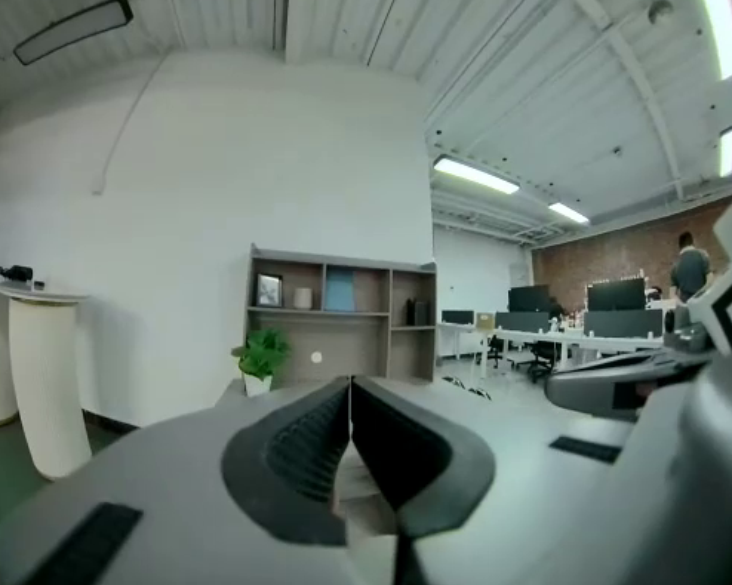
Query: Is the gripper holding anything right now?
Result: No, it looks empty
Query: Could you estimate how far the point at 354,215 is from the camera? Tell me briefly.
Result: It's about 111.1 centimetres away.
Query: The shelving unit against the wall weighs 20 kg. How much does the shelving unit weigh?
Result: The shelving unit weighs 20 kg.
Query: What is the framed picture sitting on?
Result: A shelf of the wooden unit
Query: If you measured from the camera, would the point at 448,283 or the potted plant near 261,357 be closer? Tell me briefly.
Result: The potted plant near 261,357 is in front.
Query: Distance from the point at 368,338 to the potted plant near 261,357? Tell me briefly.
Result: Best guess: 53.4 centimetres.
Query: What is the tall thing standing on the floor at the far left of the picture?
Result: It is a pale, rounded pedestal with a flat top.
